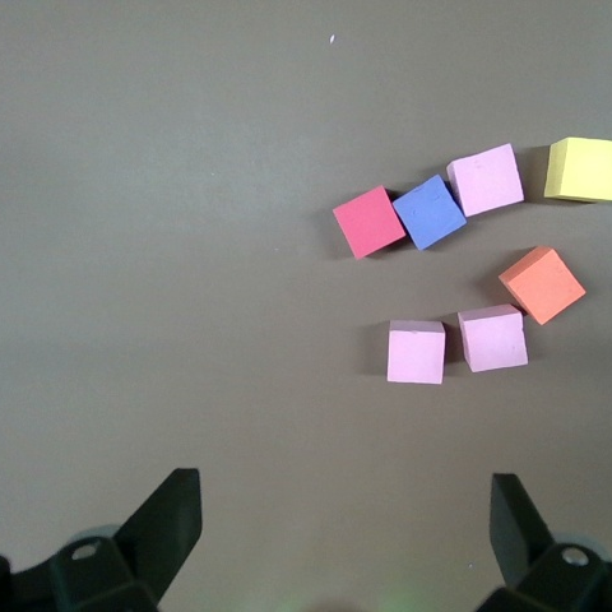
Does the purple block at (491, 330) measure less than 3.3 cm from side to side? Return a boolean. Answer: False
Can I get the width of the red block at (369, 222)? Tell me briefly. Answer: Somewhere near 5.9 cm.
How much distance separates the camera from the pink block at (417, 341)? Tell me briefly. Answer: 55.5 cm.
